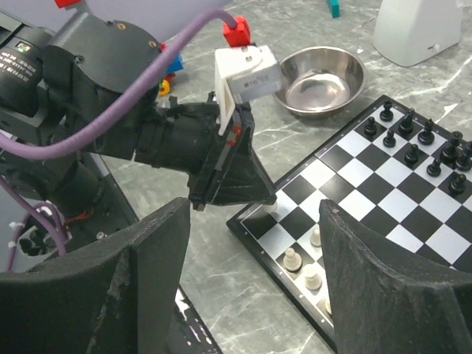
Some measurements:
Input: With the gripper fixed, is moving the small round shiny steel bowl seen at 323,69 to the right what it would take to align them?
Output: No.
Input: Direction to move the black-and-white checkered board seen at 356,173 so it's aligned with the gripper (right/left, image frame)?
Output: Left.
Input: To bring the black-and-white checkered board seen at 356,173 over to the small round shiny steel bowl seen at 323,69, does the robot need to move it down or up in the image?
Output: Up.
